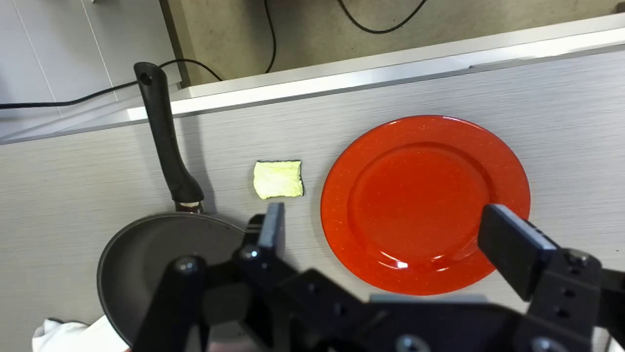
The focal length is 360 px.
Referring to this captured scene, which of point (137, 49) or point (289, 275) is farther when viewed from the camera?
point (137, 49)

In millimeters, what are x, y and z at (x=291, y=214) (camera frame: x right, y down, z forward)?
(-30, 54, 516)

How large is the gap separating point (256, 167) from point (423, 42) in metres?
0.992

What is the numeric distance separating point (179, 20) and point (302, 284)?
1.536m

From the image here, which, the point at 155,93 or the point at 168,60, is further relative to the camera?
the point at 168,60

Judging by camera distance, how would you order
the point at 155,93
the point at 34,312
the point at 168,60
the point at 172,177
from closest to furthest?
the point at 155,93 → the point at 172,177 → the point at 34,312 → the point at 168,60

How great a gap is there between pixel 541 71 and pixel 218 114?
1.269 ft

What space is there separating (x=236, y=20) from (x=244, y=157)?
106.4 cm

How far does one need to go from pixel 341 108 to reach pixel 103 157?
0.352 meters

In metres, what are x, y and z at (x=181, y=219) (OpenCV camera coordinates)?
(-0.186, 0.061, 0.511)

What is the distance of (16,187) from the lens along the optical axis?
1.848 feet

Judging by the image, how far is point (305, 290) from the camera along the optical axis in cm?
9.2

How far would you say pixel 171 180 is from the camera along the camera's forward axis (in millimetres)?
442

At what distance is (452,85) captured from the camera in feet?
1.360

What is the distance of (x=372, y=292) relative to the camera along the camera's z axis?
1.809 feet

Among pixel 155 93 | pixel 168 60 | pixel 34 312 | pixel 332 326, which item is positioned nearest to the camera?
pixel 332 326

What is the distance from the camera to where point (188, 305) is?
92 millimetres

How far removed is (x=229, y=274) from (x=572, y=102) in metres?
0.448

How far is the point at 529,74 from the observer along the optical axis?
40.1 cm

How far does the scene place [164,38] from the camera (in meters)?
1.333

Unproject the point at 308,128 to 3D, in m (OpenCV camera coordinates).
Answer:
(-0.004, -0.061, 0.461)

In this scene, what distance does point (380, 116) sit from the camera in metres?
0.442
